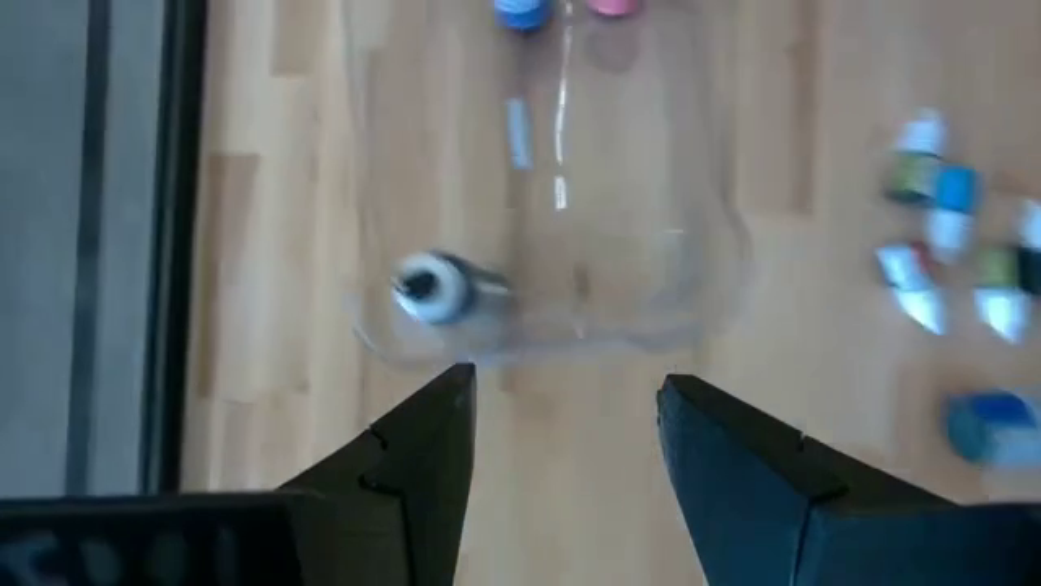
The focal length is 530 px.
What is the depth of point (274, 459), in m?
0.368
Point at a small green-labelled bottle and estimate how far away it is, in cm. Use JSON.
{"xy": [923, 137], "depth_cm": 30.8}
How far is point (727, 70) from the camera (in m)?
0.335
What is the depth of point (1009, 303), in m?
0.285
